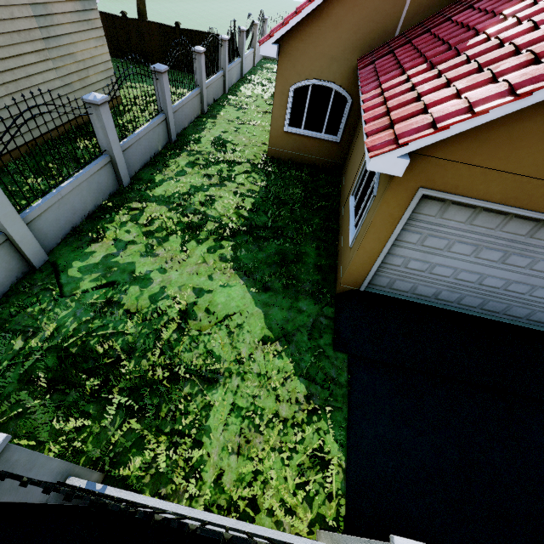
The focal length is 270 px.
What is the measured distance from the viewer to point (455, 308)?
602 cm

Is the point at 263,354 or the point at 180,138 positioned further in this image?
the point at 180,138

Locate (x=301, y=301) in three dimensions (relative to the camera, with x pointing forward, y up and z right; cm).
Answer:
(612, -66, 66)

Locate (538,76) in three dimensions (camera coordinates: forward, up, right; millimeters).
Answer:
(2895, 2076, 2836)

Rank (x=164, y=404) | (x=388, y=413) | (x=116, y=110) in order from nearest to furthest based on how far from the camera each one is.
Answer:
(x=164, y=404)
(x=388, y=413)
(x=116, y=110)

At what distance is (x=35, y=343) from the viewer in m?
4.80

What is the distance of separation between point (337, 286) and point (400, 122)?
351 centimetres

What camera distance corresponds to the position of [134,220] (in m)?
7.19

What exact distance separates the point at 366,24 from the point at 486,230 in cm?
663

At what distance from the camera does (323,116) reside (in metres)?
9.11

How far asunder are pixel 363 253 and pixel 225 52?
45.7ft

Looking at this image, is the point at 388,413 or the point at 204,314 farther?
the point at 204,314

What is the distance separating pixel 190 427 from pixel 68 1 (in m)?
13.2

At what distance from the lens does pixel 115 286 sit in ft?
19.0

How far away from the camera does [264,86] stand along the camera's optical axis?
16.2 metres

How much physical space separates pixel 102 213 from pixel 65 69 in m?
6.15

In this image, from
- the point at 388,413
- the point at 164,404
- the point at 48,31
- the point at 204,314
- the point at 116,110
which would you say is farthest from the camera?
the point at 116,110

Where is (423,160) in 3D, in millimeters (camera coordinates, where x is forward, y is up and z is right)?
(3869, 1590, 2158)

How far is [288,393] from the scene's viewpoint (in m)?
4.80

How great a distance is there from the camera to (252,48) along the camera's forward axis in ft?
60.2

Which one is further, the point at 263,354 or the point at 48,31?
the point at 48,31

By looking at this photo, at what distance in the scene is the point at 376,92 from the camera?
511cm

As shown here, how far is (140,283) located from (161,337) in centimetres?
149
